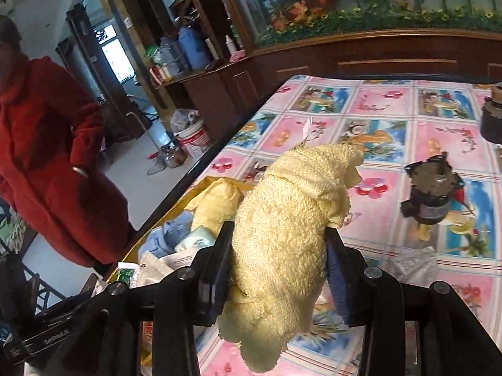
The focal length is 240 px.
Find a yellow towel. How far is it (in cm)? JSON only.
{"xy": [290, 248], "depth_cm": 9.2}
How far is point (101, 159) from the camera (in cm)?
308.8
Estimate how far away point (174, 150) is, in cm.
217.8
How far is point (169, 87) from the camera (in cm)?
198.1
